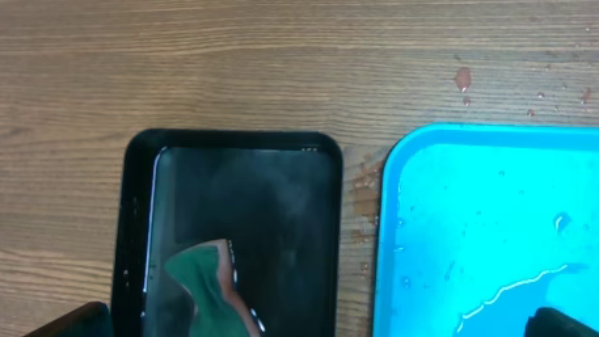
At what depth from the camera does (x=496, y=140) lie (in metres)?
0.35

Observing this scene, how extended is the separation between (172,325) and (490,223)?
0.29m

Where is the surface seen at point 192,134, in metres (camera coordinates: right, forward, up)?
(-0.095, 0.385, 0.030)

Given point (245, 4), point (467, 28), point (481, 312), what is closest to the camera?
point (481, 312)

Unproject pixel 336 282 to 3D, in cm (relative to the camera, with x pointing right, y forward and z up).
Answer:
(3.1, 35.9, -9.7)

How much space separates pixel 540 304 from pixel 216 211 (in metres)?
0.28

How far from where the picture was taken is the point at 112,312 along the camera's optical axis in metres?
0.35

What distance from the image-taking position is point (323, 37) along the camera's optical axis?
1.289 ft

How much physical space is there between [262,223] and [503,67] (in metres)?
0.25

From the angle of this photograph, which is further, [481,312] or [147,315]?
[147,315]

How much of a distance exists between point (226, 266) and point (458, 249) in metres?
0.19

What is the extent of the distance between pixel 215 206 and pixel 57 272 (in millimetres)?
169

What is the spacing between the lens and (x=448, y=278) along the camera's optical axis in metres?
0.34

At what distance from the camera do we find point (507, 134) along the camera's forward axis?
339 mm

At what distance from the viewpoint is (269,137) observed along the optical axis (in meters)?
0.37

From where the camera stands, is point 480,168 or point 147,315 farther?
point 147,315

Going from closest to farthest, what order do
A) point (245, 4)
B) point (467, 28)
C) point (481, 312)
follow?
point (481, 312), point (467, 28), point (245, 4)

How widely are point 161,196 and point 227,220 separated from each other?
67 mm

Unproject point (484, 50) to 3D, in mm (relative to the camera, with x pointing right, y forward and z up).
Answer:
(161, 364, 103)

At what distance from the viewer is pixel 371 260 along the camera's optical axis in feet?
1.18

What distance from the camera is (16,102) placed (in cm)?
44.5

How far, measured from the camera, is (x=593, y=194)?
1.082 ft

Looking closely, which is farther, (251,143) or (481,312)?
(251,143)
